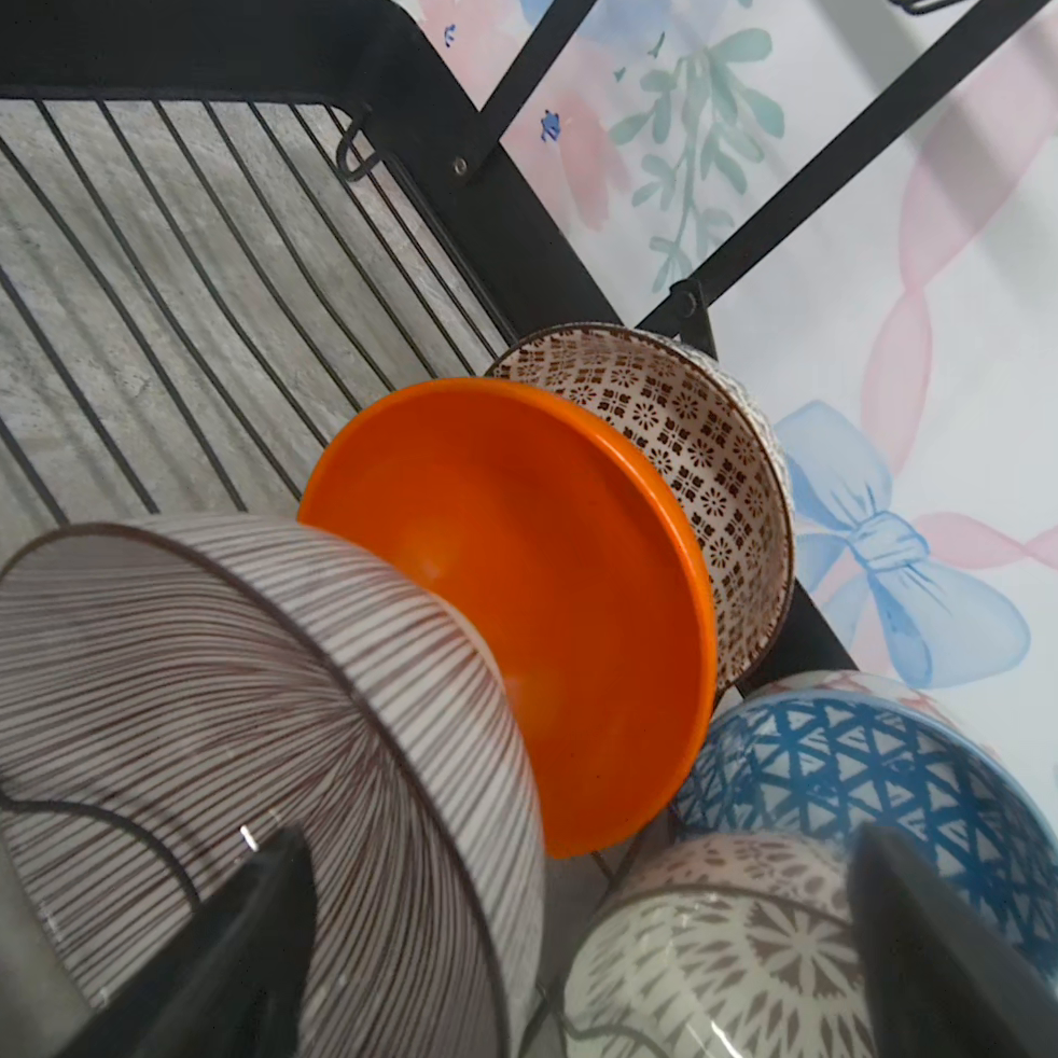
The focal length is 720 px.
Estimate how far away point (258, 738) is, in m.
0.161
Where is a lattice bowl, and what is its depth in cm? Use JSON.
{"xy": [724, 972], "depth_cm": 21.5}
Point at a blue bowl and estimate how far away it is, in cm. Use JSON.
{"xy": [859, 773], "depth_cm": 26.4}
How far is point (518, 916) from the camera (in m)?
0.098
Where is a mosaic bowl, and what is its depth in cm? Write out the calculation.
Position in the image: (680, 436)
Edges: (573, 325), (785, 610)
Size in pixels = √((785 − 573)² + (610 − 325)²) = 355 px
Physical size ≈ 9.5 cm
Distance = focal length × physical size / size in pixels = 720 × 9.5 / 355 = 19.3 cm
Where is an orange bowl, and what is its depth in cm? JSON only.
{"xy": [533, 594], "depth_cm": 19.4}
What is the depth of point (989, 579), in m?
0.315
